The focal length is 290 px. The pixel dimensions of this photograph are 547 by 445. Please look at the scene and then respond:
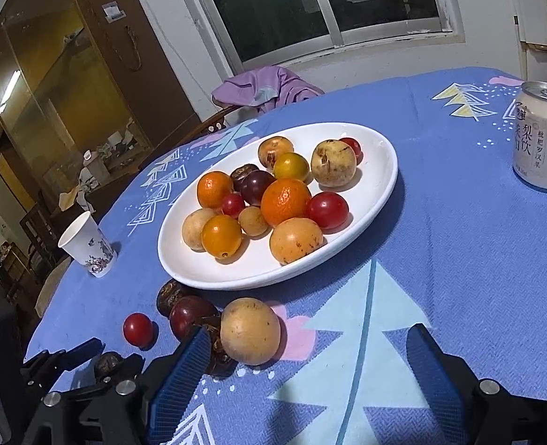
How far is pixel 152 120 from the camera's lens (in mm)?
1190

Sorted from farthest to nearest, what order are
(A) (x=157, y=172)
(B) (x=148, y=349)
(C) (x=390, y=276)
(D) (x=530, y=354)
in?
(A) (x=157, y=172), (B) (x=148, y=349), (C) (x=390, y=276), (D) (x=530, y=354)

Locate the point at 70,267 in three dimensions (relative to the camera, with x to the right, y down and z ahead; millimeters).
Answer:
(-400, 73, 457)

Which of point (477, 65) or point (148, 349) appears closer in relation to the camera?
point (148, 349)

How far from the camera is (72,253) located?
348 millimetres

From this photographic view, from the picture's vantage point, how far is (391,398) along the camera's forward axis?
12.7cm

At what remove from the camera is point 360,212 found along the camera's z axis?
23.6cm

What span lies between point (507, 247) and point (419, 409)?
0.135m

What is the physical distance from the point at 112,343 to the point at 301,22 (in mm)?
1462

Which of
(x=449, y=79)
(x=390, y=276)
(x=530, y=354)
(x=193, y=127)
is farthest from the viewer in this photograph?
(x=193, y=127)

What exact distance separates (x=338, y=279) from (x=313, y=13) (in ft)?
4.595

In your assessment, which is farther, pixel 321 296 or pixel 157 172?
pixel 157 172

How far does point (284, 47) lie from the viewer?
4.216 feet

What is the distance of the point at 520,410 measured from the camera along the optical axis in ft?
0.151

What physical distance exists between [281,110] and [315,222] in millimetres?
389

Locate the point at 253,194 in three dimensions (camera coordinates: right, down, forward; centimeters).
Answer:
(-2.0, -2.9, 29.2)

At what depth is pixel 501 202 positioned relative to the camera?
0.191 metres

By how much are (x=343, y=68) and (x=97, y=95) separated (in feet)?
4.199

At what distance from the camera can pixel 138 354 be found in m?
0.224

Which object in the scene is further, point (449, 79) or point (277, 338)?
point (449, 79)

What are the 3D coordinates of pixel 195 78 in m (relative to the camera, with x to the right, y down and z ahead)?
(-0.419, -0.750, 1.341)

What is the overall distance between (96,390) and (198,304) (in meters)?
0.113

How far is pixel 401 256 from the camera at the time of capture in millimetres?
199
